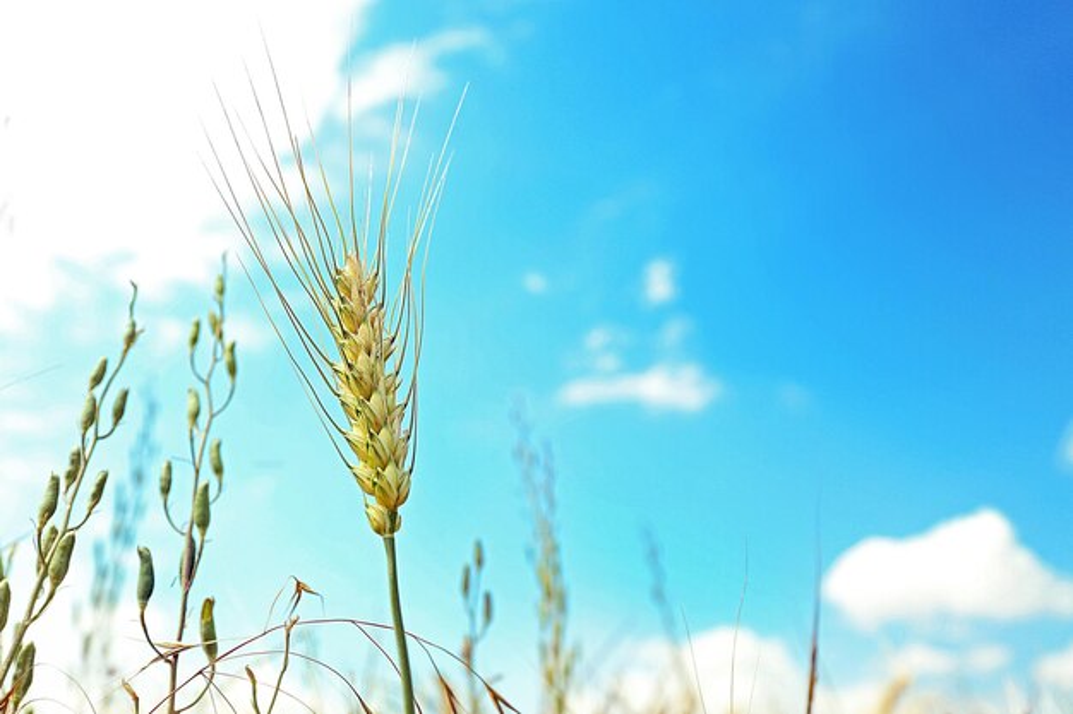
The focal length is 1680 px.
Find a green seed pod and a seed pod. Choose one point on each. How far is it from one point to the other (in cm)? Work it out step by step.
Green seed pod: at (208, 629), depth ~ 48.2 cm
Seed pod: at (144, 577), depth ~ 48.3 cm
Offset across the image ~ 2.3 cm
Depth offset = 48.3 - 48.2 = 0.1 cm
Distance = sqrt(offset across the image**2 + depth offset**2) = sqrt(2.3**2 + 0.1**2) = 2.3 cm
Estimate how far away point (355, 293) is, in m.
0.477
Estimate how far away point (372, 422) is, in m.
0.451
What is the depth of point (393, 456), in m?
0.440
